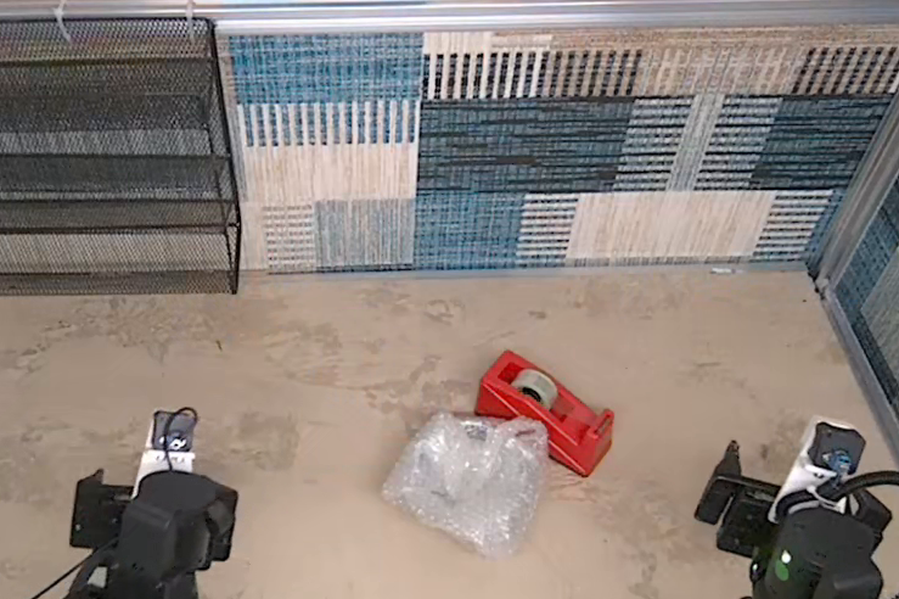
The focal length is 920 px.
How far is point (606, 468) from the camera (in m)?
1.037
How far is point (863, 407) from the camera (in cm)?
109.7
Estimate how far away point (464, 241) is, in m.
1.236
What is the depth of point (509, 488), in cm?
94.2
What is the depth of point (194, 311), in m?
1.192
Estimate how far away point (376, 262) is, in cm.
125.4
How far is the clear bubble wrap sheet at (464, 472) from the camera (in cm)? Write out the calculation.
True span ~ 15.2 cm
Endpoints: (397, 447), (532, 498)
Apparent span = sqrt((532 - 397)**2 + (498 - 447)**2) = 144 px
Depth = focal length * true span / apparent span = 920 * 15.2 / 144 = 97.1 cm
